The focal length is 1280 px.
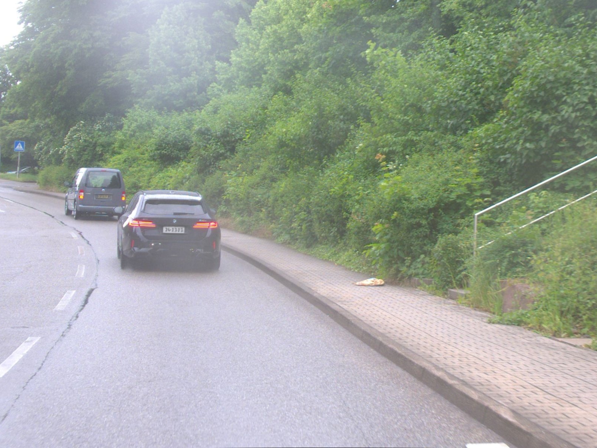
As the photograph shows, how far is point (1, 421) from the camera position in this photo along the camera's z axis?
8577 millimetres

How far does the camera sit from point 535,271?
15981mm

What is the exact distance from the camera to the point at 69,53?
7336 cm

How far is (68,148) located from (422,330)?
65.1 meters

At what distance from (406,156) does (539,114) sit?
4990mm

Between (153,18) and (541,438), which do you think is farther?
(153,18)

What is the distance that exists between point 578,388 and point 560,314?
4508mm

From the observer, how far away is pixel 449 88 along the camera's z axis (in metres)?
23.5

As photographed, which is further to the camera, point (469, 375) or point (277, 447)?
point (469, 375)

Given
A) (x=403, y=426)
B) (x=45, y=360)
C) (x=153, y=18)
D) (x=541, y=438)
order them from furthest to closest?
(x=153, y=18) → (x=45, y=360) → (x=403, y=426) → (x=541, y=438)

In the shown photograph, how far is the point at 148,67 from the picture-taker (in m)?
67.5

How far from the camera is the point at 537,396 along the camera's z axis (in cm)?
903

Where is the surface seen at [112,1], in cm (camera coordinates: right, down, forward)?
(-1094, -1297, 7515)

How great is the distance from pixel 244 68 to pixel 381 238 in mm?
38331

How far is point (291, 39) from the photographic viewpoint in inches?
2072

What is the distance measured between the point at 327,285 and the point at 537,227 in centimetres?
436

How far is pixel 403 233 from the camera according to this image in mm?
21281

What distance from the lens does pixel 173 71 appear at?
220 feet

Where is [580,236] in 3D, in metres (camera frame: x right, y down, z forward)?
(3.50, 0.16, 15.84)

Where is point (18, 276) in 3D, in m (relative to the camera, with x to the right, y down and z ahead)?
(-4.77, 0.89, 21.91)

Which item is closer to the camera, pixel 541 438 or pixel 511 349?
pixel 541 438

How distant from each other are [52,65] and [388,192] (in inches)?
2395

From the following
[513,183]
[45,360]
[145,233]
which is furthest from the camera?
[145,233]
